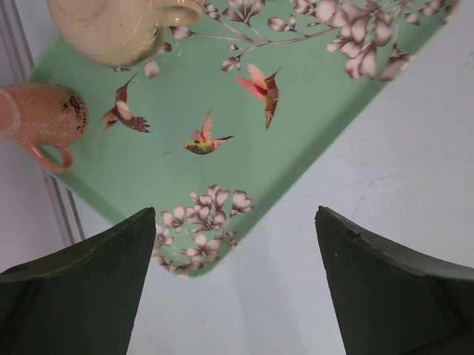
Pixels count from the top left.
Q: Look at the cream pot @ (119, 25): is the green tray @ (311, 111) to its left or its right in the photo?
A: Right.
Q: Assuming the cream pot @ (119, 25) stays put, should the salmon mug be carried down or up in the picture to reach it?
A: Up.
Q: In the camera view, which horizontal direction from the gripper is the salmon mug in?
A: Left.
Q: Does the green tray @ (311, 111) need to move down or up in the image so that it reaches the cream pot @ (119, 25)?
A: Up.
